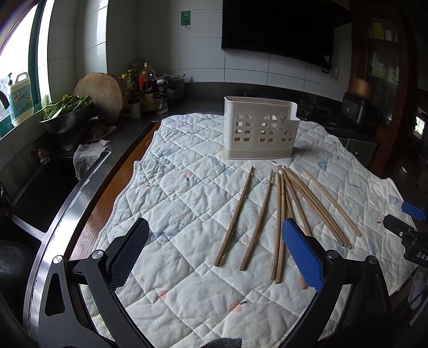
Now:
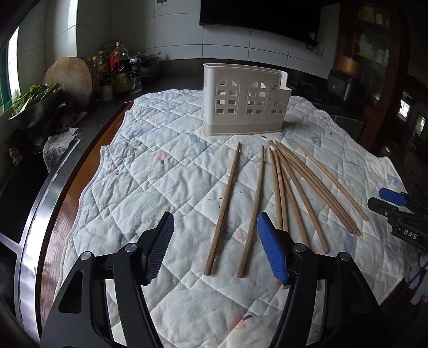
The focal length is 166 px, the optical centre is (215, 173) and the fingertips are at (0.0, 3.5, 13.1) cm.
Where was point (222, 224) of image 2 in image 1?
[231, 230]
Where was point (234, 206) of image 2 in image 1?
[242, 217]
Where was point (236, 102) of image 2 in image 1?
[251, 132]
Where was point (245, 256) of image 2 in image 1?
[247, 255]
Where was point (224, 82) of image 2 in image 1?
[241, 115]
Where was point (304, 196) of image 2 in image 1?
[302, 213]
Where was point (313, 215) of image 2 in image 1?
[307, 229]
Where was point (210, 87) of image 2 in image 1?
[229, 119]
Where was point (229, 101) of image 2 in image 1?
[245, 131]
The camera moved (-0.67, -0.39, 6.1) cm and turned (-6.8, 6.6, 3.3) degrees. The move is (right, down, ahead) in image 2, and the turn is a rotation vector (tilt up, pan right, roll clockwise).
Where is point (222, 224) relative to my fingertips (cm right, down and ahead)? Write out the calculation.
Same point in image 1: (231, 230)
Lens distortion: too large to triangulate
Estimated depth ≈ 19.0 cm
Right of the camera ≈ 0.7 cm
Down from the camera ≈ 6.1 cm
From the fingertips = (right, down, depth) - fingertips = (0.7, 6.1, 19.0) - (0.0, 3.5, 13.1) = (0.7, 2.6, 5.9) cm
Would closing now pinch that exact spot? no
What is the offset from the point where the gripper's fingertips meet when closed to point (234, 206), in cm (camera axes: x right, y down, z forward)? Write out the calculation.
Same point in image 1: (242, 217)
Lens distortion: too large to triangulate
Estimated depth ≈ 21.0 cm
Right of the camera = (x - centre x) · depth / focal length = (234 - 215) · 21.0 / 166 = 2.4 cm
Down from the camera = (y - centre y) · depth / focal length = (206 - 173) · 21.0 / 166 = 4.2 cm
From the fingertips = (right, down, depth) - fingertips = (2.4, 4.2, 21.0) - (0.0, 3.5, 13.1) = (2.4, 0.7, 7.9) cm
Would closing now pinch that exact spot? no
